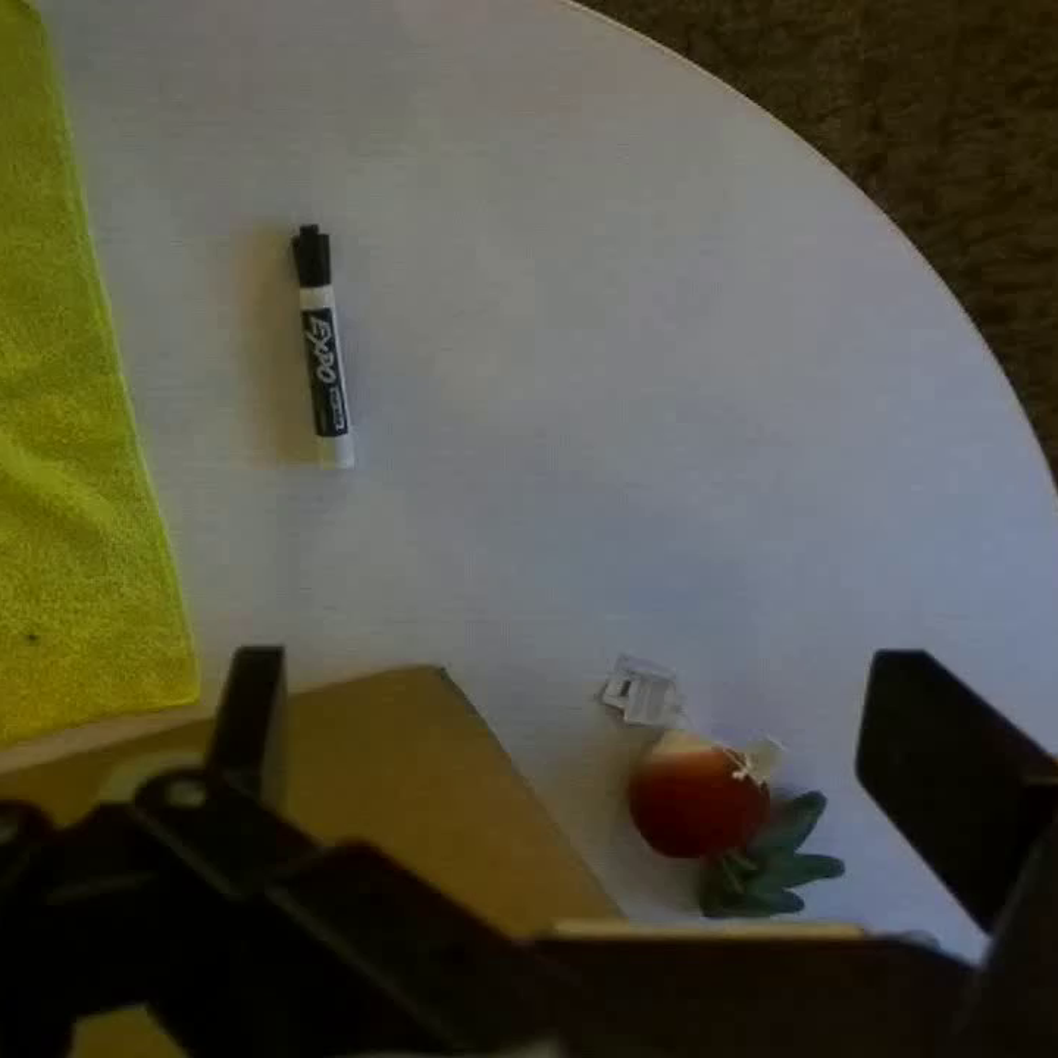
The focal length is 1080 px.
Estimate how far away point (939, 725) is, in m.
0.139
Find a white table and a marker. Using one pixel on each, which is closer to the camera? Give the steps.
White table: at (650, 381), depth ~ 60.1 cm
Marker: at (324, 360), depth ~ 54.5 cm
Comparison: 54.5 < 60.1
Answer: marker
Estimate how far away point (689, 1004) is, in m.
0.087
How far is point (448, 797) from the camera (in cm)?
49.8
